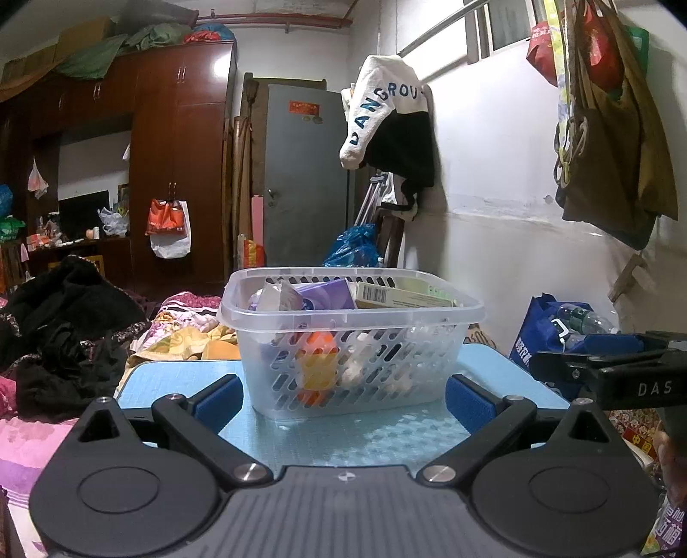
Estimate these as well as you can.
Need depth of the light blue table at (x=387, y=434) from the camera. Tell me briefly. Close to 316 mm.
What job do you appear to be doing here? I seem to be handling a plastic basket of items, or something in it.
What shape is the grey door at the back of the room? A tall rectangle.
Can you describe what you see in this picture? A gripper with blue pads is in front of a clear plastic basket of assorted items on a light blue surface, in a cluttered room with a dark wooden cabinet, a grey door and bags and clothes hanging up.
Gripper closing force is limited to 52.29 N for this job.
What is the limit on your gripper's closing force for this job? 52.29 N
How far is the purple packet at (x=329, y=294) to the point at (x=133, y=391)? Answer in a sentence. It's about 282 mm.
